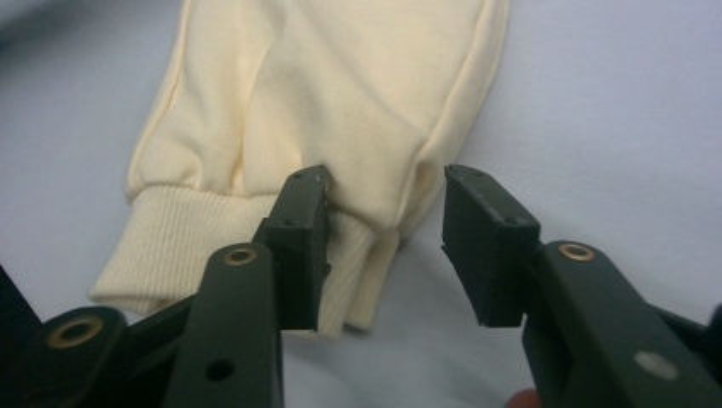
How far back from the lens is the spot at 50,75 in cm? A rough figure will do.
23 centimetres
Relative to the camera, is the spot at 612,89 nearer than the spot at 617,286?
no
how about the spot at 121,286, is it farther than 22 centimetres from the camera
no
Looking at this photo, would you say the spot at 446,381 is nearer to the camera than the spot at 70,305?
yes
